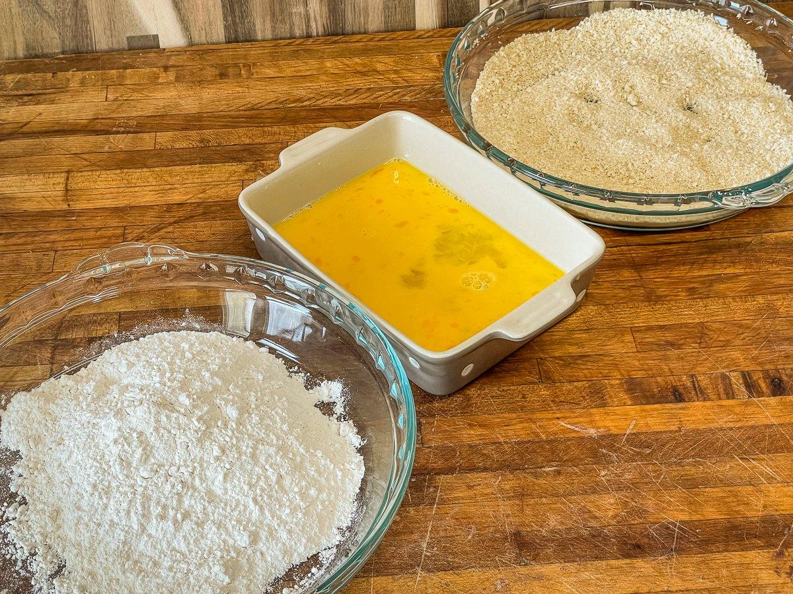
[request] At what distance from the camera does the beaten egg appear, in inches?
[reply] 27.9 inches
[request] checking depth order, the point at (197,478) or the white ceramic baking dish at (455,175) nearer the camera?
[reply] The point at (197,478)
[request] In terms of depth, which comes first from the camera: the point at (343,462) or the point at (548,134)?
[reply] The point at (343,462)
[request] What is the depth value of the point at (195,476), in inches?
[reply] 22.4 inches
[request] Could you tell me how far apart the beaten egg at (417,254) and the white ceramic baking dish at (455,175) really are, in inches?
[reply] 2.5 inches
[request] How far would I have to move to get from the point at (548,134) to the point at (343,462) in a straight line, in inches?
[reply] 10.4 inches
